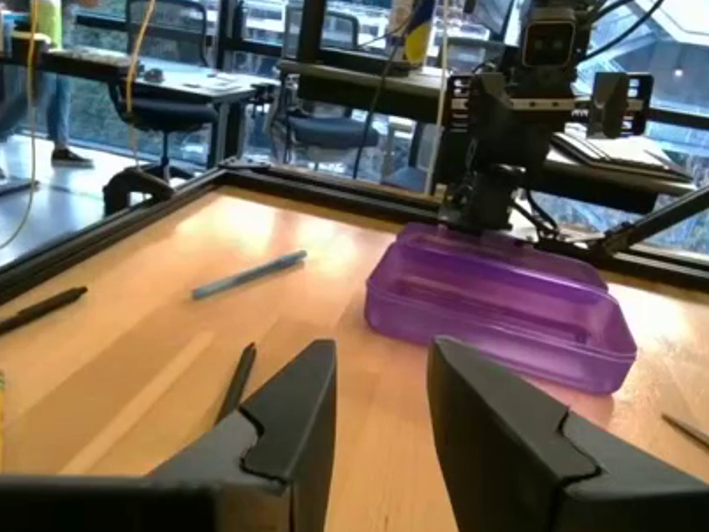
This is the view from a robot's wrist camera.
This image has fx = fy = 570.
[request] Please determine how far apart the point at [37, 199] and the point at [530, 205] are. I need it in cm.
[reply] ~234.8 cm
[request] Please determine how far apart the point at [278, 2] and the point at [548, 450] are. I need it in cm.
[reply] ~282.3 cm
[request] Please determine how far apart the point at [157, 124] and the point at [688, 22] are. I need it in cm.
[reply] ~224.7 cm
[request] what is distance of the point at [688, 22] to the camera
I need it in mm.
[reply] ~2486 mm
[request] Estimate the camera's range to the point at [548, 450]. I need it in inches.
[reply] ~2.5 in
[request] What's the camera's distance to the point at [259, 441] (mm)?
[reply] ~65 mm
